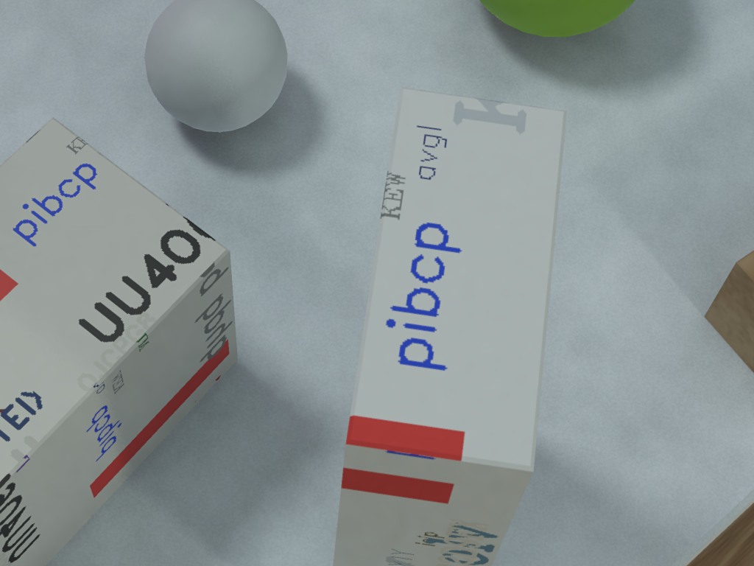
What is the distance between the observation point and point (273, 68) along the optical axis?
49.4 cm

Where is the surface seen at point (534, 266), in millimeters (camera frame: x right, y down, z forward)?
(32, -3, 309)

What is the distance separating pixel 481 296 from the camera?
0.306 m

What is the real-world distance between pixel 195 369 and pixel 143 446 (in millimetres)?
29

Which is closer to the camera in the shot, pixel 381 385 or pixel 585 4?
pixel 381 385

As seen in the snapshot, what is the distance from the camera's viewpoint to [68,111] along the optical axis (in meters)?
0.522

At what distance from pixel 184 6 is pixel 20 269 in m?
0.123

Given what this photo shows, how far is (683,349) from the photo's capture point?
494 mm

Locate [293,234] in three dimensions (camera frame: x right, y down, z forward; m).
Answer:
(-0.028, -0.016, 0.505)

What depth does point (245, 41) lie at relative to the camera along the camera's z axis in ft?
1.592

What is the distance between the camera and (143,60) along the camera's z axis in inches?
20.98

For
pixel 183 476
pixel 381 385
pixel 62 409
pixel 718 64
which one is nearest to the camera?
pixel 381 385

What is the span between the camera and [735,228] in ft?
1.692

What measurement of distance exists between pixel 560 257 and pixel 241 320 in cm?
10.9

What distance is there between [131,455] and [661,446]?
16.7cm

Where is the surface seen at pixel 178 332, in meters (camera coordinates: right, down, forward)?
(-0.056, 0.014, 0.421)

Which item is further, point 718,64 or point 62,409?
point 718,64

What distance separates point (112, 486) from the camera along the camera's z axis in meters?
0.456

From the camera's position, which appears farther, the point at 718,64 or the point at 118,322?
the point at 718,64

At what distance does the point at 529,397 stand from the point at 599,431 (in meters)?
0.190

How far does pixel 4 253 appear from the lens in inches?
16.15

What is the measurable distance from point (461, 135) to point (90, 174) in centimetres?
14.1

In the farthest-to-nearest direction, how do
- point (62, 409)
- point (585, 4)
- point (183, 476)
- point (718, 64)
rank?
point (718, 64), point (585, 4), point (183, 476), point (62, 409)
